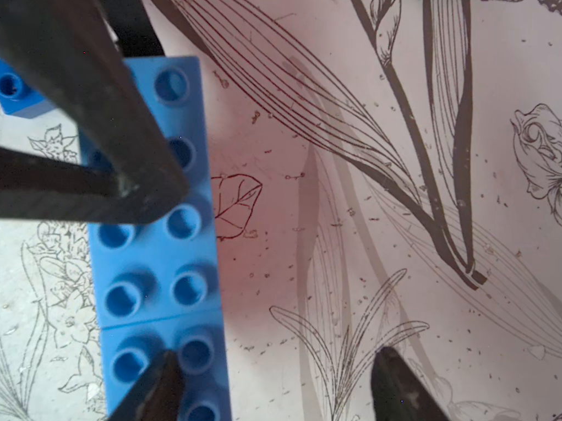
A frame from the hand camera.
Input: Measure the sideways offset of the blue toy brick near [23, 103] from the jaws.
1: left 4 inches
2: right 4 inches
Output: 1
Input: how far do I still have to push forward to be even with the blue toy brick near [23, 103]
In inches, please. No need to be exact.
Output: 3 inches
Input: in gripper-cam coordinates, is the blue toy brick near [23, 103] an up move or a down move?
1: down
2: up
Output: 2
Input: Can you see if the long blue lego brick near [155, 273] is left of the fingertips?
1: Yes
2: No
Output: 1
